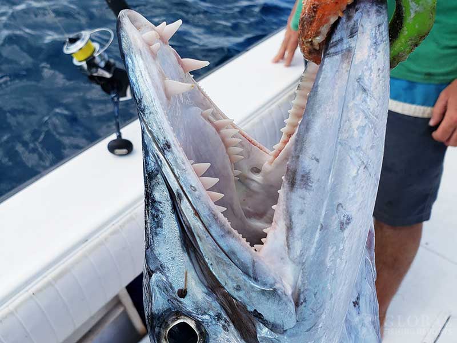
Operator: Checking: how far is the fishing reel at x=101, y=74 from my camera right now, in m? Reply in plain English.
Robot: The fishing reel at x=101, y=74 is at a depth of 0.945 metres.
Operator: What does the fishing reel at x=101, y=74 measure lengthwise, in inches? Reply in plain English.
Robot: The true length of the fishing reel at x=101, y=74, not its pixel size, is 7.1 inches.
